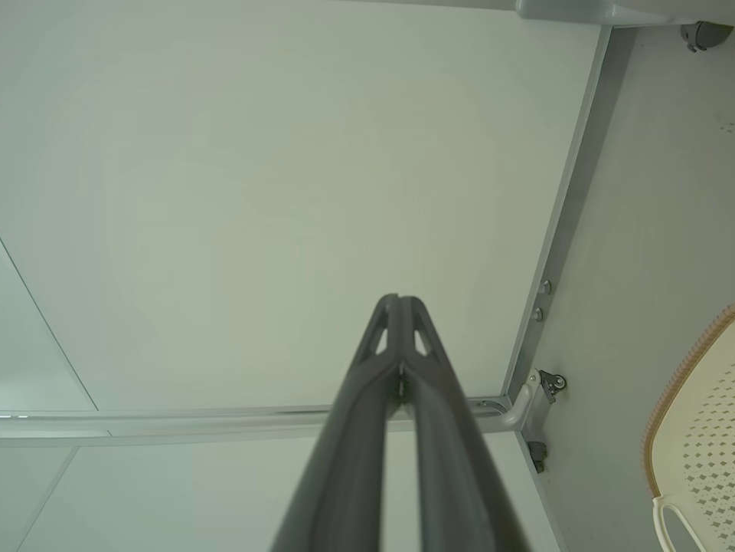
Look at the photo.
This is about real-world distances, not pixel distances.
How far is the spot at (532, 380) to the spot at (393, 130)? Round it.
That's roughly 0.66 meters.
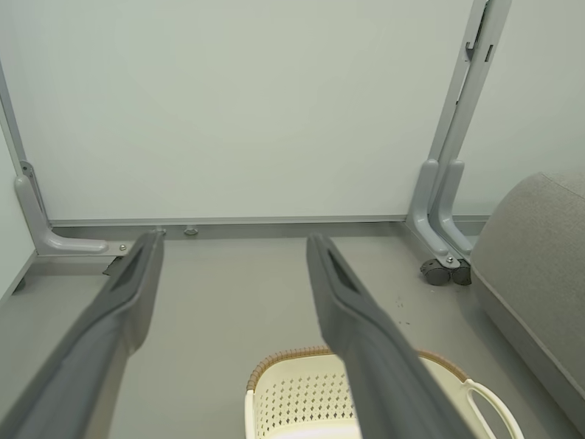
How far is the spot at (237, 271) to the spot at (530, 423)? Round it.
That's roughly 0.59 meters.
